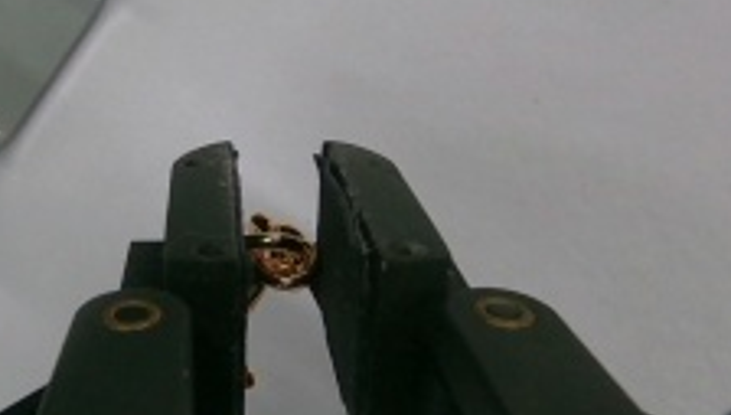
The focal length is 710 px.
Q: Checking: how far is the small gold earring seen at column 279, row 253 from my camera right now?
A: 19 centimetres
B: 9 centimetres
A: B
Q: Could you estimate how far the point at column 523, row 338 is from the camera?
A: 3 centimetres
B: 7 centimetres
A: B
Q: What is the direct line distance between the small gold earring seen at column 279, row 253 and the point at column 504, row 40?
A: 2 centimetres
B: 8 centimetres
C: 4 centimetres
A: B
Q: Tell me the distance from the viewpoint to the point at column 504, row 40.
A: 15 centimetres
B: 27 centimetres
C: 49 centimetres
D: 8 centimetres
A: A
Q: The point at column 34, row 31 is how far from the camera?
A: 52 centimetres
B: 97 centimetres
C: 28 centimetres
D: 15 centimetres
A: D
Q: Which of the point at column 474, row 393 and the point at column 602, row 53 is at the greater distance from the camera?
A: the point at column 474, row 393
B: the point at column 602, row 53
A: B
Q: Range to the point at column 455, row 370?
A: 14 centimetres
B: 60 centimetres
C: 7 centimetres
D: 29 centimetres
A: C
